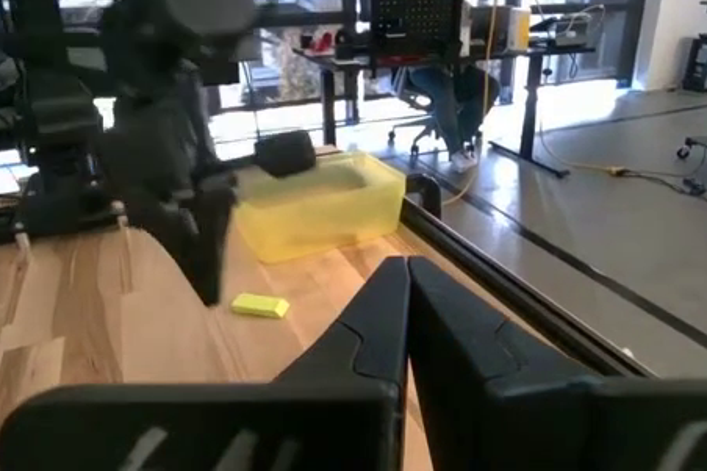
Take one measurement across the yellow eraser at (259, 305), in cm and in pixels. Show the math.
Actual size ≈ 5.1 cm
Edges: (232, 302), (286, 309)
Size in the image = sqrt((286 - 232)^2 + (309 - 302)^2) = 54 px
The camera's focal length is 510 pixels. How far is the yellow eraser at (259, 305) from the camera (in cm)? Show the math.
Depth = focal length * actual size / size in the image = 510 * 5.1 / 54 = 48.2 cm
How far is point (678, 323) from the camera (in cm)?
178.3
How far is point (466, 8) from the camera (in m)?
2.44
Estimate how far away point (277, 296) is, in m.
0.48
